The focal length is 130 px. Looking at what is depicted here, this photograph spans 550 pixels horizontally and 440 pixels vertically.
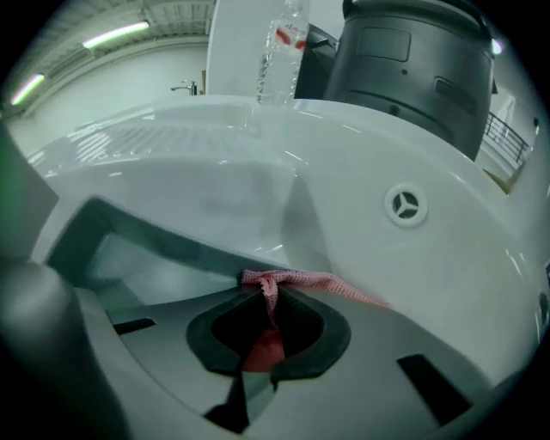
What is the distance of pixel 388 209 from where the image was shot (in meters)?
0.067

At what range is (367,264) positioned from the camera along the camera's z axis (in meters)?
0.077

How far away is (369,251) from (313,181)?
0.075 metres

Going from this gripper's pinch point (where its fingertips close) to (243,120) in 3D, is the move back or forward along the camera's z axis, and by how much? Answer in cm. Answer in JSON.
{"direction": "forward", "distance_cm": 10.8}

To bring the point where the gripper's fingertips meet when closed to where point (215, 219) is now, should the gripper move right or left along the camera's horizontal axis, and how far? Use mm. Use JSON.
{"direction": "left", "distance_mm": 48}

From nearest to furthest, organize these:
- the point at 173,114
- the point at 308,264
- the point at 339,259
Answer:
the point at 339,259
the point at 308,264
the point at 173,114

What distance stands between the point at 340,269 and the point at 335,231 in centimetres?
3.1

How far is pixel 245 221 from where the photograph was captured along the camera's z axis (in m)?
0.132

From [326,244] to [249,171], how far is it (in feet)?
0.309

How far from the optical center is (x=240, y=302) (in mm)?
70

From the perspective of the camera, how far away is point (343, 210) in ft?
0.306

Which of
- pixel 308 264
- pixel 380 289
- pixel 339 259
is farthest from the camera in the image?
pixel 308 264

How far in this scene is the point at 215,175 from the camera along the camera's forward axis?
0.328 ft

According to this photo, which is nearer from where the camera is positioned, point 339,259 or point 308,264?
point 339,259

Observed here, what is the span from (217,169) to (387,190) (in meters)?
0.125

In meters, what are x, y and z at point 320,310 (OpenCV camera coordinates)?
(0.026, 0.053, 0.062)

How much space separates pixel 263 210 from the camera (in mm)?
137

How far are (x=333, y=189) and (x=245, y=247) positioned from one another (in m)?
0.105

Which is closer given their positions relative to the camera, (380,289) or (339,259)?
(380,289)

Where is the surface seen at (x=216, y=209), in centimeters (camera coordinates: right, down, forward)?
(-5.3, -0.8, 11.2)

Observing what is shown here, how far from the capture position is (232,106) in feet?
0.645

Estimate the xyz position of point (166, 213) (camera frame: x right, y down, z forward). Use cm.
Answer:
(-9.0, -0.4, 9.1)

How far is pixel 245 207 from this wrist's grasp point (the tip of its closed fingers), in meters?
0.070

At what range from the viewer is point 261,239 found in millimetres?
148

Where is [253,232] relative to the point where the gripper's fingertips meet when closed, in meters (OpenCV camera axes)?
(-0.016, -0.037, 0.035)

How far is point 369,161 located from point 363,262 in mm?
72

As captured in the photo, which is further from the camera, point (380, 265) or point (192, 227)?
point (192, 227)
